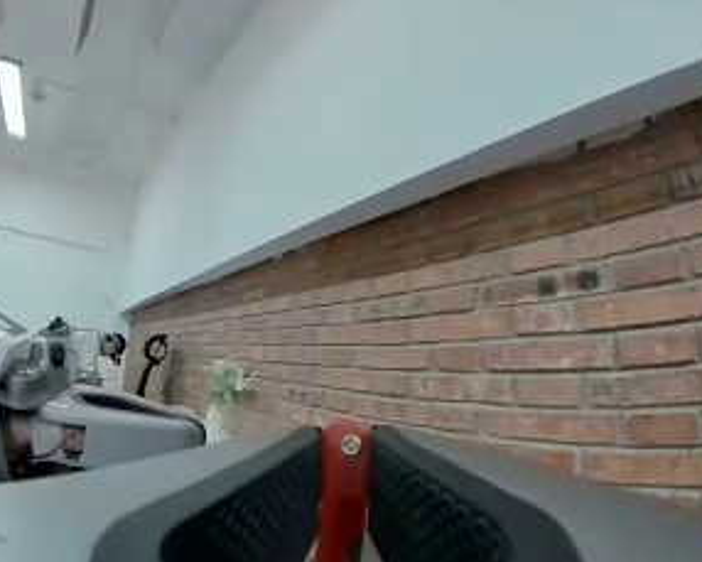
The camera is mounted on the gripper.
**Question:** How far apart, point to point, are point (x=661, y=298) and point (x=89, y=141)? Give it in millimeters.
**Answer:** They're about 4388 millimeters apart.

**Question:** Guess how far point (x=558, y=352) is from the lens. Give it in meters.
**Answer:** Somewhere near 0.565 meters.

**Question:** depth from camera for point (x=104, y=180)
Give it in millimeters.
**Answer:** Depth: 3590 millimeters.

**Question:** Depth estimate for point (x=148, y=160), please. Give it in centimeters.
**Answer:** The camera is 359.0 centimeters from point (x=148, y=160).

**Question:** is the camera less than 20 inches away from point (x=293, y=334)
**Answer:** Nope.

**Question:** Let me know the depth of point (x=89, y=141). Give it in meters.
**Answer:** Estimated at 3.164 meters.

